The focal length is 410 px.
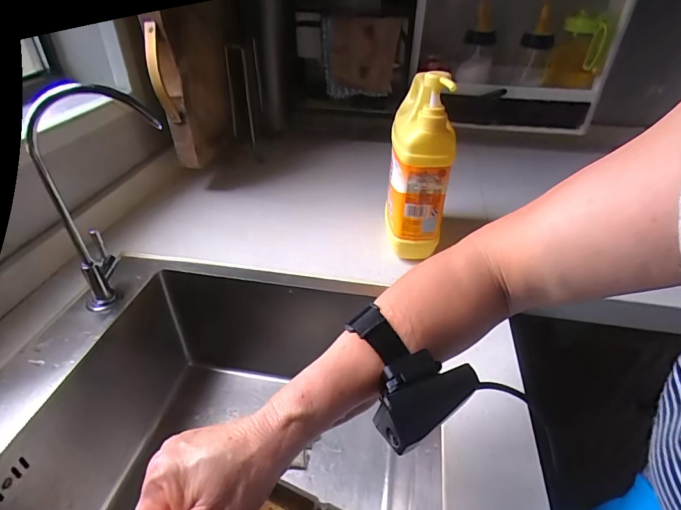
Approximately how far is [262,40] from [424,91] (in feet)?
1.421

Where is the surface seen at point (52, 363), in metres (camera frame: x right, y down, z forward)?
(-0.307, 0.116, 0.436)

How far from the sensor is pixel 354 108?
1000mm

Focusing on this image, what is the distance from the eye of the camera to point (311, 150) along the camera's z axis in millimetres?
1094

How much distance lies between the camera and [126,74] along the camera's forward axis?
25.73 inches

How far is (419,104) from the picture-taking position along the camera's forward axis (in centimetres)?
50.2

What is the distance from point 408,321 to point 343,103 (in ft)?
2.709

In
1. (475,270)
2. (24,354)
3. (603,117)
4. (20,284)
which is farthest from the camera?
(603,117)

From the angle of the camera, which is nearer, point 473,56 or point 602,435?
point 602,435

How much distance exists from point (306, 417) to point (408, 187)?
1.122 feet

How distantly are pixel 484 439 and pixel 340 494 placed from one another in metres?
0.238

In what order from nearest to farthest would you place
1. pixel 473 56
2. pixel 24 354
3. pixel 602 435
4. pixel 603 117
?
1. pixel 24 354
2. pixel 602 435
3. pixel 603 117
4. pixel 473 56

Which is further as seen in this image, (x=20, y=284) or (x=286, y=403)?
(x=20, y=284)

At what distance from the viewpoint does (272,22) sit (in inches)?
28.00

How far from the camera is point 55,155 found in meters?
0.624

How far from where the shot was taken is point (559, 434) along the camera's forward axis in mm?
705

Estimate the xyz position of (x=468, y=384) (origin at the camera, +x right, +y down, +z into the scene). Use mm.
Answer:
(83, 84, 265)

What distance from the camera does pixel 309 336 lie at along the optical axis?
0.623 meters

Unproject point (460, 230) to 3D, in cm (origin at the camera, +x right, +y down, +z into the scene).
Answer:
(21.1, -4.3, 72.3)

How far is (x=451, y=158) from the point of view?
50.0 centimetres

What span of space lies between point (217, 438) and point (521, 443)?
0.266m

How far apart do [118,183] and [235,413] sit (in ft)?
1.419

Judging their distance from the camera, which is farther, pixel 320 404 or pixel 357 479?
pixel 357 479
